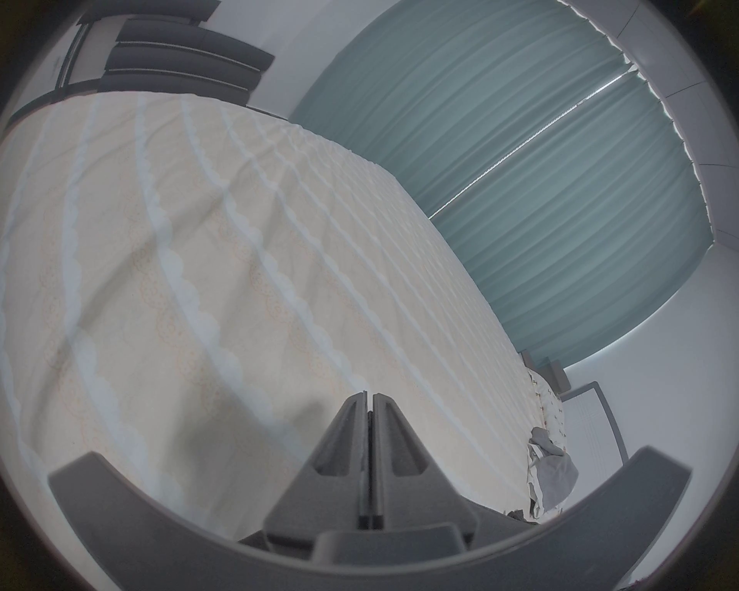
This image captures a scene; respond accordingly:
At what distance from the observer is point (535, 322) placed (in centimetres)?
128.0

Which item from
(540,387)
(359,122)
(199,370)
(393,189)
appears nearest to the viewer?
(199,370)

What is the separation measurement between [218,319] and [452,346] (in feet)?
1.211

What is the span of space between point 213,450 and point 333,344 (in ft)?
0.402

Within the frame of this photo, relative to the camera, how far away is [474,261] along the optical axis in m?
1.310

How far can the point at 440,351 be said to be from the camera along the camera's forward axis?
0.317 meters

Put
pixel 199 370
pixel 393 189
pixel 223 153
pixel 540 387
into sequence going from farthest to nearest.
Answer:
pixel 540 387, pixel 393 189, pixel 223 153, pixel 199 370

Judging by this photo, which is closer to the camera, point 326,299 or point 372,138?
point 326,299

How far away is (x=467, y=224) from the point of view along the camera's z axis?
4.025 ft

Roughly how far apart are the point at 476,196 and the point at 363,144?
89.8cm

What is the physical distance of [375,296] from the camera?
26.3cm

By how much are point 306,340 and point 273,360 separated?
34 mm

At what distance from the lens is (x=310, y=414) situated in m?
0.129

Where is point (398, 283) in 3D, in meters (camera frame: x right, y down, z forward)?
(0.052, -0.021, 0.336)

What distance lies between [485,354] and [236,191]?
0.640m

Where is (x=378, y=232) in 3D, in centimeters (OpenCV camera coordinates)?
(2.0, -12.7, 39.1)

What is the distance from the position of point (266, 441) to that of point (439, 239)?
949mm

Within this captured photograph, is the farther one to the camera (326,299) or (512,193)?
(512,193)

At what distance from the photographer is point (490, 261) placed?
1.259m

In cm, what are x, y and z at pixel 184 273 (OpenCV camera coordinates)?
(-13.0, -1.5, 11.0)

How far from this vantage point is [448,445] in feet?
0.686

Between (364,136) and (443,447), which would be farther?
(364,136)

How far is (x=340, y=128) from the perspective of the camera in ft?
4.266
